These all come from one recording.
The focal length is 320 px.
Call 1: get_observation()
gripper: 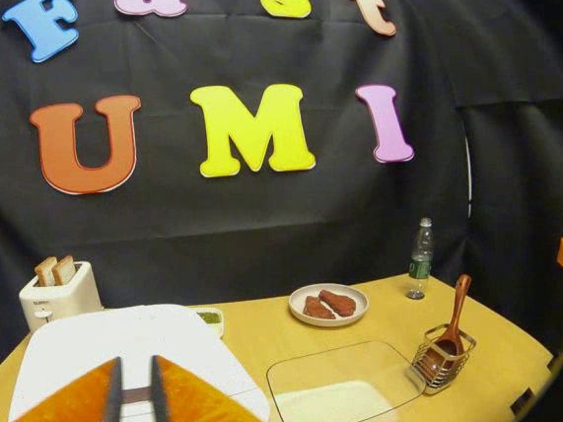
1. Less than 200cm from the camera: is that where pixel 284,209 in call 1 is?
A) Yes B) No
A
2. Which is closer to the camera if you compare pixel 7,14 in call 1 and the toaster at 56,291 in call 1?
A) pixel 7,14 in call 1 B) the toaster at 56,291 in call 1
B
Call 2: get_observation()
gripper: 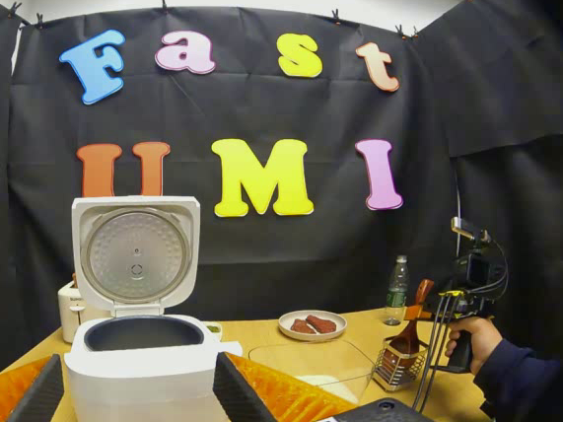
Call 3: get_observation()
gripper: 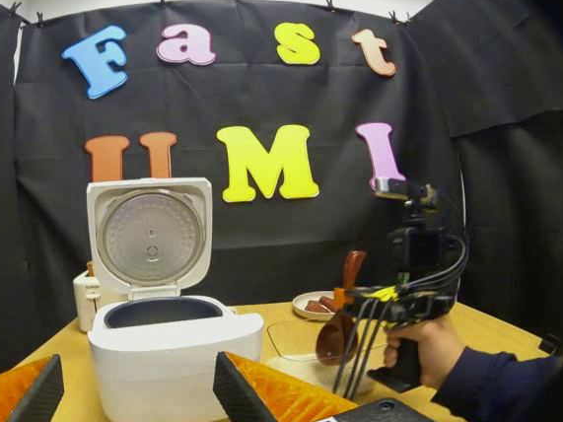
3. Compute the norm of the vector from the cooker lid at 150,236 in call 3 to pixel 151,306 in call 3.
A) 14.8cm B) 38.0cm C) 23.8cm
A
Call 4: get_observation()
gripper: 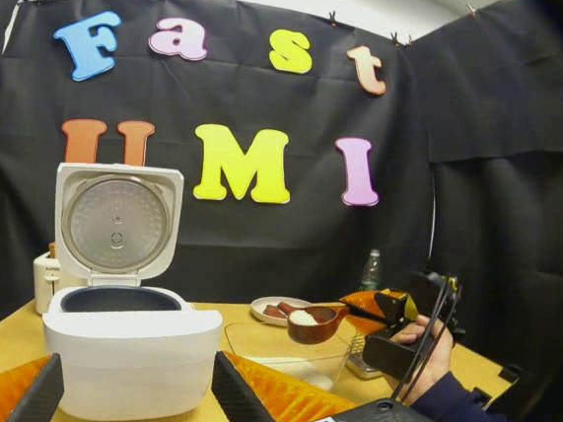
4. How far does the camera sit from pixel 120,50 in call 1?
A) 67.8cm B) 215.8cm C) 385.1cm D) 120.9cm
A
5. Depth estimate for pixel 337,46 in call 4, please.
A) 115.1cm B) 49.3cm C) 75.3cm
A
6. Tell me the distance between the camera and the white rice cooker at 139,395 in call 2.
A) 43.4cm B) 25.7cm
B
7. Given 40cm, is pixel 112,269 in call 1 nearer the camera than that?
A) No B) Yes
A
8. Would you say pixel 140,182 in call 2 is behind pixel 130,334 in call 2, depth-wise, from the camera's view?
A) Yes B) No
A
